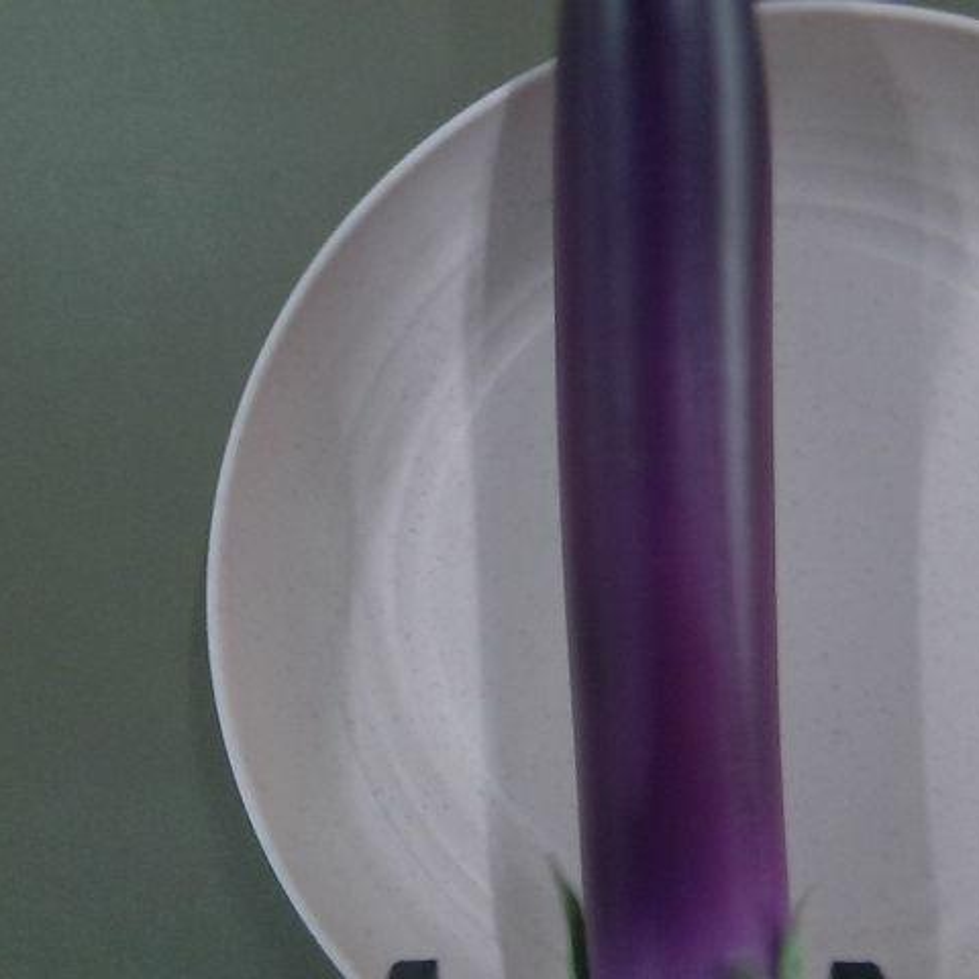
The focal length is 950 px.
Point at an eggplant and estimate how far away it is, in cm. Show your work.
Position in the image: (670, 512)
Edges: (561, 491), (771, 487)
Size in the image = √((771 − 561)² + (491 − 487)²) = 210 px
True size ≈ 4.0 cm
Distance = focal length × true size / size in the image = 950 × 4.0 / 210 = 18.1 cm
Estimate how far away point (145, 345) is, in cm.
24.2
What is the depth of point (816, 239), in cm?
20.7
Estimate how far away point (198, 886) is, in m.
0.230
